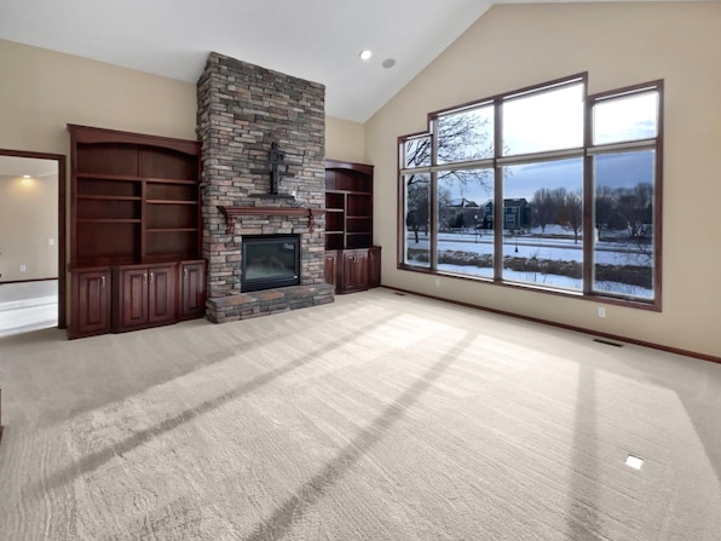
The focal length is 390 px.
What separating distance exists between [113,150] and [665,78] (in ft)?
22.1

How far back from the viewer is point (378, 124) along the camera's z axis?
7.83 m

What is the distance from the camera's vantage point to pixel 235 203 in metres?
5.76

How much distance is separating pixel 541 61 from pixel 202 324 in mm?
5768

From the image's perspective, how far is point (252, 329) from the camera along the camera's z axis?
5.06 metres

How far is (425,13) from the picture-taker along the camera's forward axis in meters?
5.49

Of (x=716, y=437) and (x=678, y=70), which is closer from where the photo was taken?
(x=716, y=437)

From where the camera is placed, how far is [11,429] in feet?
8.79

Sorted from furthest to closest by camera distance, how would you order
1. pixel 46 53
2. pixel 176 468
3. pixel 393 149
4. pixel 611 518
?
pixel 393 149
pixel 46 53
pixel 176 468
pixel 611 518

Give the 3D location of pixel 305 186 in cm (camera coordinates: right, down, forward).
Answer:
(-93, -141, 657)

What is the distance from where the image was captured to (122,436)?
2599 mm

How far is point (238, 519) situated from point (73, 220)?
4596 mm

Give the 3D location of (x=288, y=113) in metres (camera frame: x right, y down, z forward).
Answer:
(-1.16, -2.54, 6.26)

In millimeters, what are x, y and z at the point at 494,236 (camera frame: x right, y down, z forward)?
(2083, -530, 5996)

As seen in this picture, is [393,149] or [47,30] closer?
[47,30]

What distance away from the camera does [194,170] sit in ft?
19.4

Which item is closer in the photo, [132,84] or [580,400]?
[580,400]

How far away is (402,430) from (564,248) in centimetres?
378

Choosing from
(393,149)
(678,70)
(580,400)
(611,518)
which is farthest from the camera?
(393,149)

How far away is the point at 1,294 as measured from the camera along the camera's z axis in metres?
7.38

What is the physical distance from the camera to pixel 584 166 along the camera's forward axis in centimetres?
480

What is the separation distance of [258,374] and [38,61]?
476 cm

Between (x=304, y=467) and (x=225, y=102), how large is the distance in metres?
5.08
